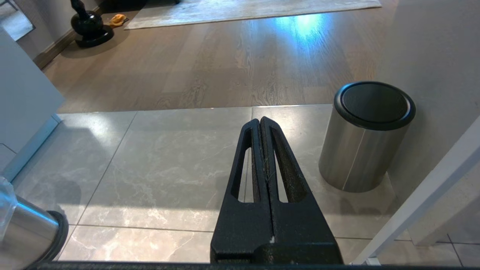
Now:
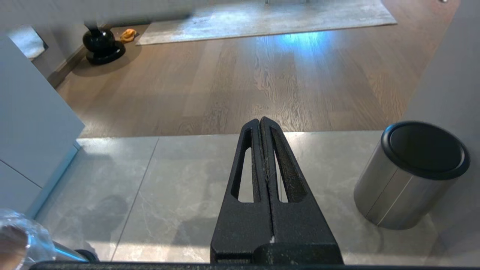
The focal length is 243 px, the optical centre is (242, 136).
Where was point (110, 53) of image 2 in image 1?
[98, 36]
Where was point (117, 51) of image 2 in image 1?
[105, 34]
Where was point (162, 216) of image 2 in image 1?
[131, 181]
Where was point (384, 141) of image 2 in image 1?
[337, 101]
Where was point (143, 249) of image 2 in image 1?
[110, 211]
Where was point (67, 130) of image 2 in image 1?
[45, 101]
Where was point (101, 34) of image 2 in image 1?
[88, 17]
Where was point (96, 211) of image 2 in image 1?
[70, 177]
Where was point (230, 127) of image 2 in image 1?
[206, 102]
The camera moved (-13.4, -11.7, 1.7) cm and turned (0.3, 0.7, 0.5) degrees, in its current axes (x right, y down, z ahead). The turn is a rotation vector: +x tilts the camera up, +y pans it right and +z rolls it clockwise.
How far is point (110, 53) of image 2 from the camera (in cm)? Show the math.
In image 1: (98, 36)
Lens distortion: small
With the camera's turn undone = (98, 36) rotated by (-0.3, -0.7, -0.5) degrees = (93, 38)
Disparity in x = 93 - 110 = -17 px
Pixels from centre = 93 - 242 = -149 px
Depth = (focal length × move right - pixels from centre × move ahead) / disparity = (243 × (-13.4) - (-149) × 1.7) / (-17) = (-3256.2 - (-253.3)) / (-17) = -3002.9 / (-17) = 176.6 cm
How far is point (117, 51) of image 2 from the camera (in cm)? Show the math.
In image 1: (105, 34)
Lens distortion: small
With the camera's turn undone = (105, 34) rotated by (-0.3, -0.7, -0.5) degrees = (100, 36)
Disparity in x = 100 - 117 = -17 px
Pixels from centre = 100 - 242 = -142 px
Depth = (focal length × move right - pixels from centre × move ahead) / disparity = (243 × (-13.4) - (-142) × 1.7) / (-17) = (-3256.2 - (-241.4)) / (-17) = -3014.8 / (-17) = 177.3 cm
